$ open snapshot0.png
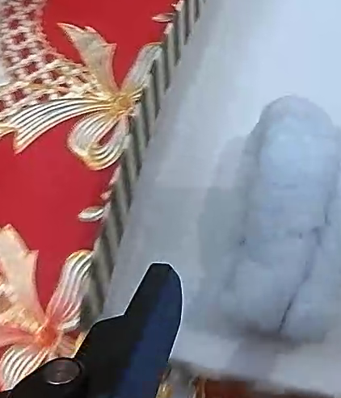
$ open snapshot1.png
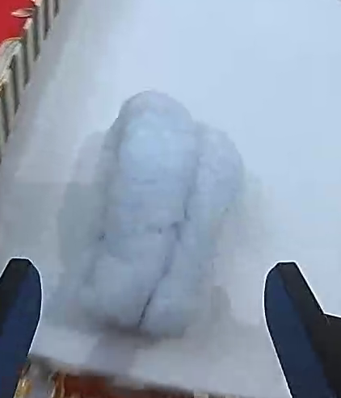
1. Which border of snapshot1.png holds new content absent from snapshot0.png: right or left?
Right.
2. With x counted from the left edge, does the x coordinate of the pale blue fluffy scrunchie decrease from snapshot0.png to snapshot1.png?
Yes.
